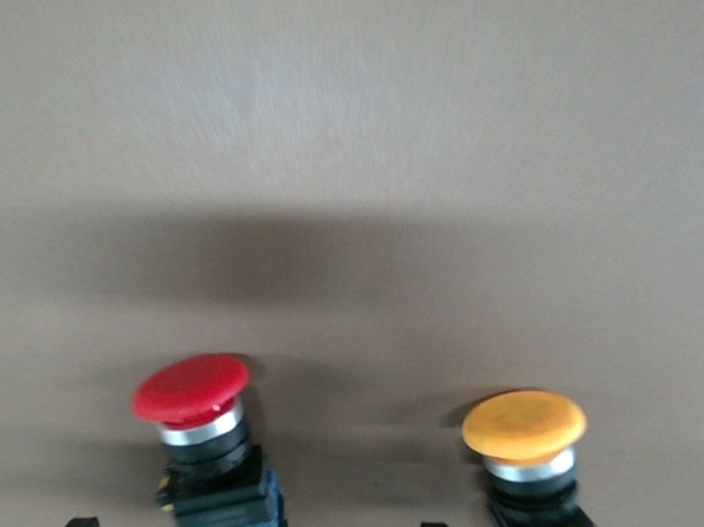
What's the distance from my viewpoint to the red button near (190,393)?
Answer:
It's roughly 7.0in from the lens.
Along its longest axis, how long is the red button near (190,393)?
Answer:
close to 1.5in
